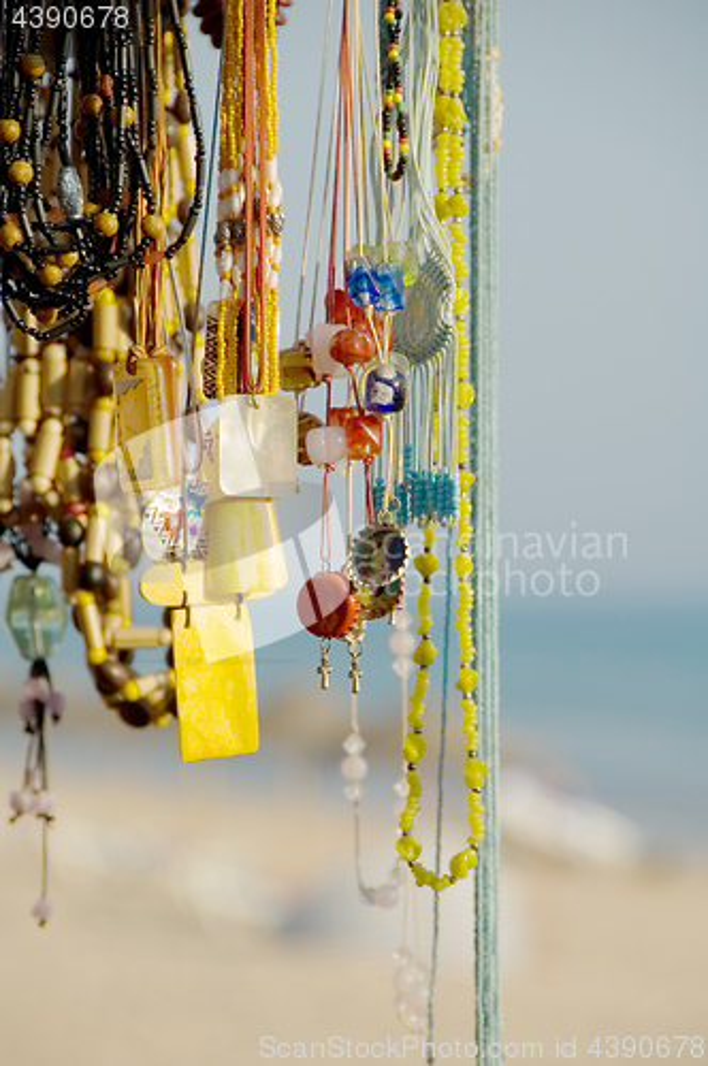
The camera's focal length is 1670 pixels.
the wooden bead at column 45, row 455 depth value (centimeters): 51.3
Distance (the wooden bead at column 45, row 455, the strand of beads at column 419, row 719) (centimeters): 15.0
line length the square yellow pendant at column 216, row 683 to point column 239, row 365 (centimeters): 7.9
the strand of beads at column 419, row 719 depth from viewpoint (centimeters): 44.6
